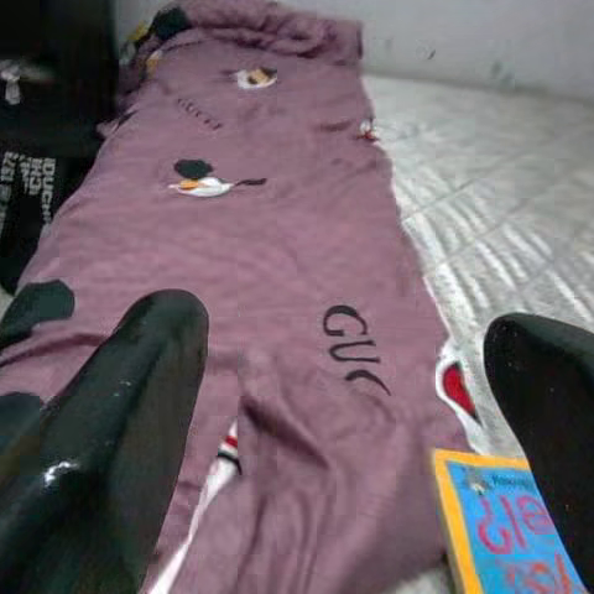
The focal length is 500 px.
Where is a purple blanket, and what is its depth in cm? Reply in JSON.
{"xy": [235, 188], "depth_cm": 67.5}
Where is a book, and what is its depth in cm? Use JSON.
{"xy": [505, 543], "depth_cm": 32.8}
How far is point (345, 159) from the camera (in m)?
0.801
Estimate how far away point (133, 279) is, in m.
0.495
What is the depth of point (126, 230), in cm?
56.3
